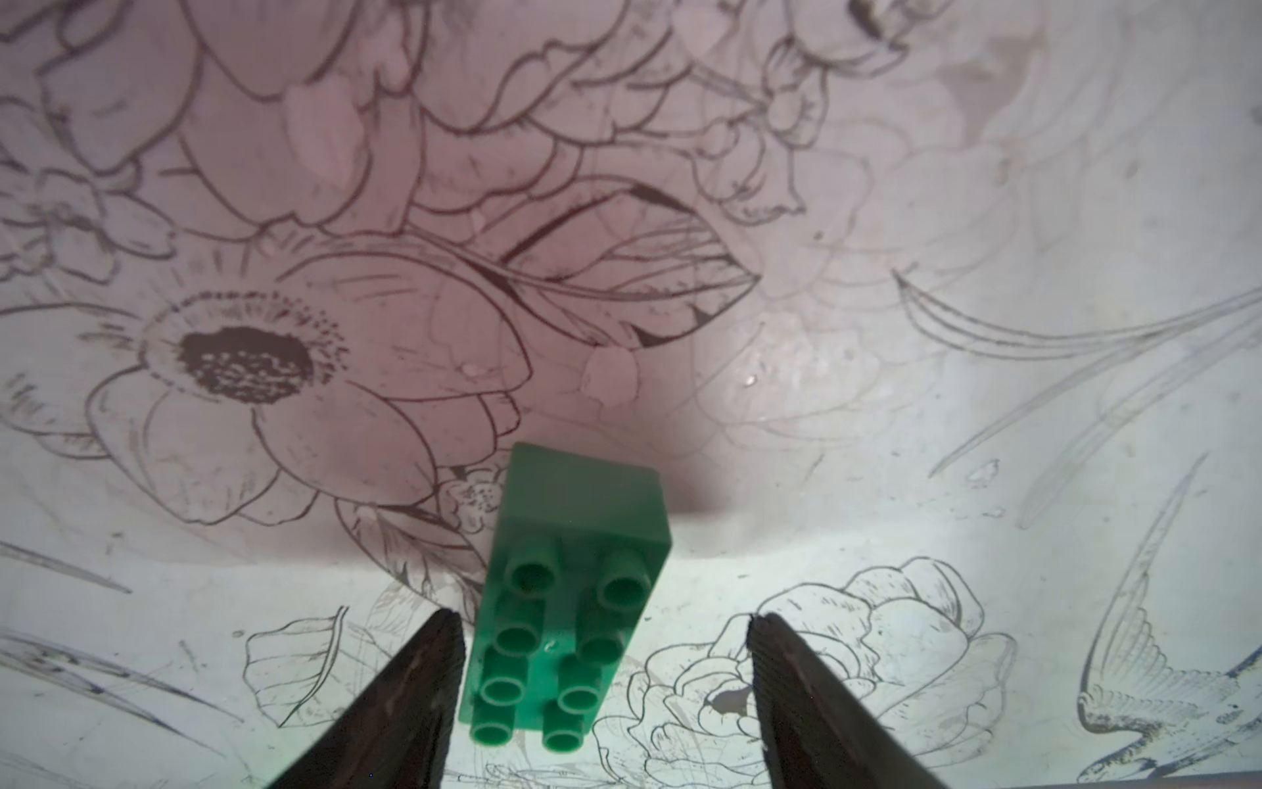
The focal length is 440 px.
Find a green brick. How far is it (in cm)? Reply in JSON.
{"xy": [580, 549], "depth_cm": 8.0}
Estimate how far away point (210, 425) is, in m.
0.087
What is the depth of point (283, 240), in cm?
7.2
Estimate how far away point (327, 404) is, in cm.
8.6
